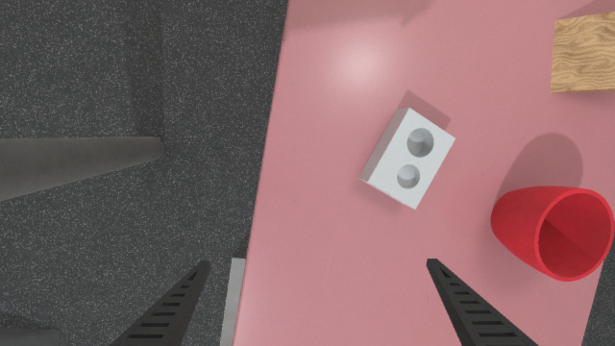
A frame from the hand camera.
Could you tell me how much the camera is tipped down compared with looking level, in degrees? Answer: 77
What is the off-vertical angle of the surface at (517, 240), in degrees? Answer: 6
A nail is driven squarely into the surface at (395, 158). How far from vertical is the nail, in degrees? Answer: 0
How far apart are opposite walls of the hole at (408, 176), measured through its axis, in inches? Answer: 1
